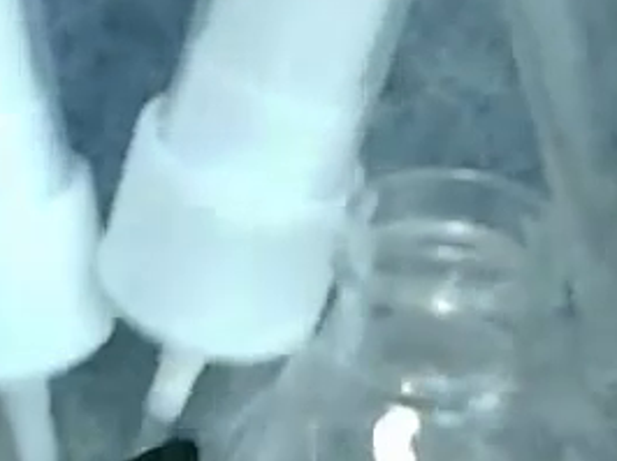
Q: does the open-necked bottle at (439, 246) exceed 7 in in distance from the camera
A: No.
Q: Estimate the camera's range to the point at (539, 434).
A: 4.7 in.
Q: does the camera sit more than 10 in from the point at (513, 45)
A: No.
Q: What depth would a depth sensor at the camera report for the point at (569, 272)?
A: 4.5 in.
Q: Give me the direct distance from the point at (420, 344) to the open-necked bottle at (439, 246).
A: 0.4 in.
